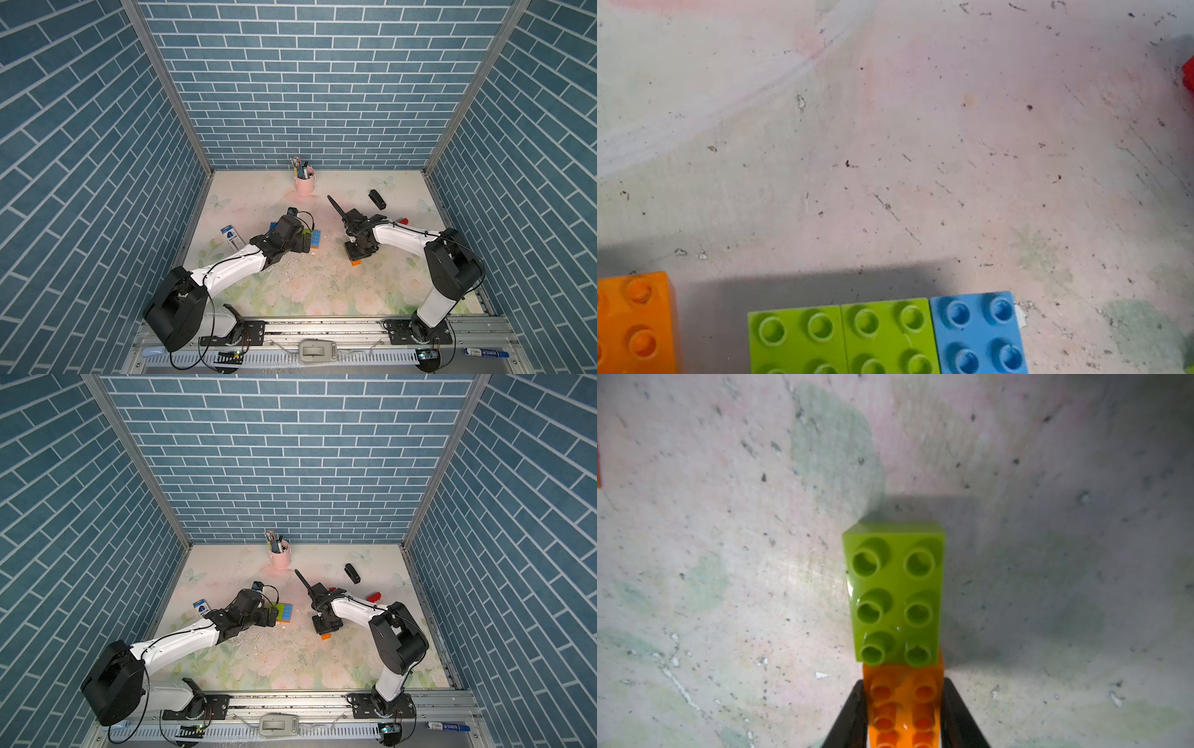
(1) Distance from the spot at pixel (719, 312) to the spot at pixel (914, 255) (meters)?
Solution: 0.088
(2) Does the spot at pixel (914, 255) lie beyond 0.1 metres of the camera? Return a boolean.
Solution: true
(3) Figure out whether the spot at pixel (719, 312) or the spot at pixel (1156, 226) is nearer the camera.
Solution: spot at pixel (719, 312)
